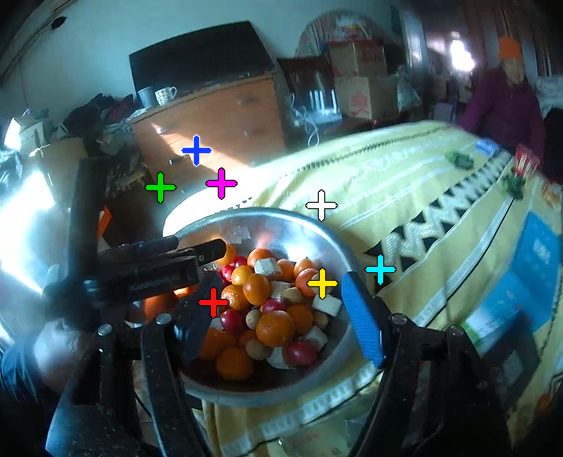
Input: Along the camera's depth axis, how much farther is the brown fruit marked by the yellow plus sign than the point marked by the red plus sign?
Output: approximately 166 mm
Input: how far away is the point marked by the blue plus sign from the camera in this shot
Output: approximately 1043 mm
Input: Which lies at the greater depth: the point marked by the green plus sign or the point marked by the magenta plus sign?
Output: the point marked by the green plus sign
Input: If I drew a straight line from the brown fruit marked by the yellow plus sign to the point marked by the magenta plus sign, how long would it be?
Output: approximately 448 mm
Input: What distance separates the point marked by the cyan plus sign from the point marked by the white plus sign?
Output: approximately 201 mm
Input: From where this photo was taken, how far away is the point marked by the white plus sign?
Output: approximately 461 mm
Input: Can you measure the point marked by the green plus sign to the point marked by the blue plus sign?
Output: approximately 285 mm
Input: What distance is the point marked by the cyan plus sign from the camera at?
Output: approximately 308 mm
